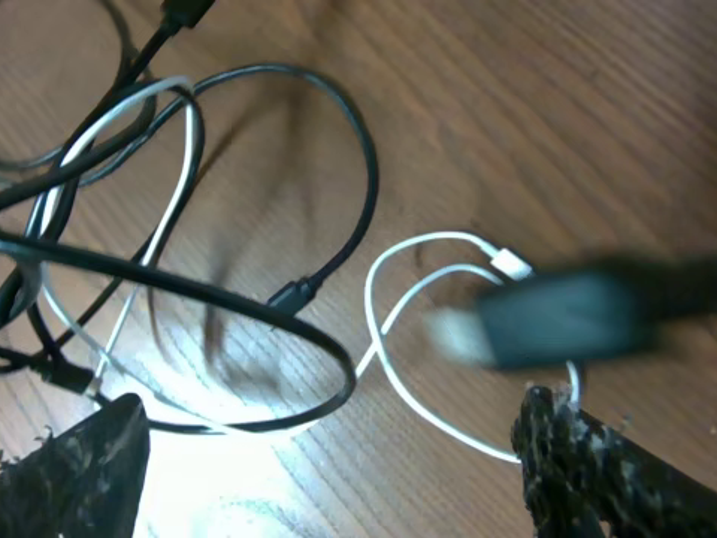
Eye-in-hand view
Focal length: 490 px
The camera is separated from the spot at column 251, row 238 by 264 mm.
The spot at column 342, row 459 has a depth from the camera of 248 mm.
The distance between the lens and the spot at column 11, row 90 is 293 mm.
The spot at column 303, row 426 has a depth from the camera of 251 mm.
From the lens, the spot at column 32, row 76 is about 292 mm away.
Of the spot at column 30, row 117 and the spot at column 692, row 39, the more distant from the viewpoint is the spot at column 30, row 117.
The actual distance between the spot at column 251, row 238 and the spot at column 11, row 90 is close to 193 mm.
